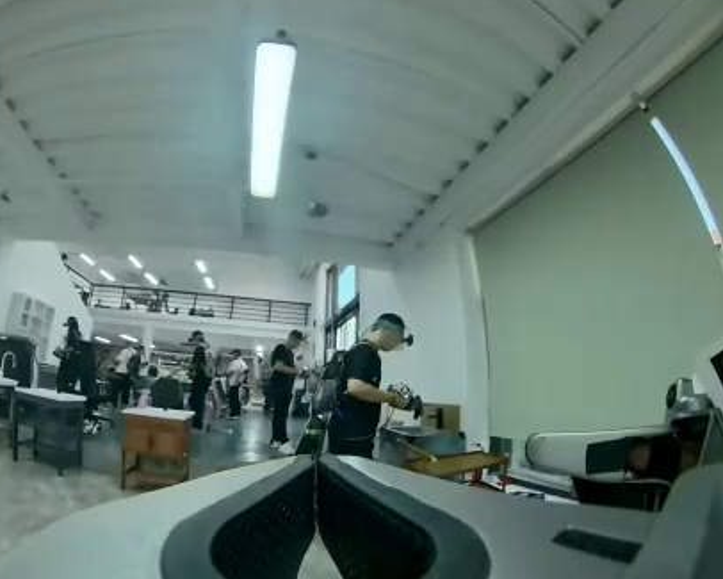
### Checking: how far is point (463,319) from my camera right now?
It's 7.3 ft away.

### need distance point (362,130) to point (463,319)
Straight line: 5.4 ft.

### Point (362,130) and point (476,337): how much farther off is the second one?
Around 1.1 ft deeper.

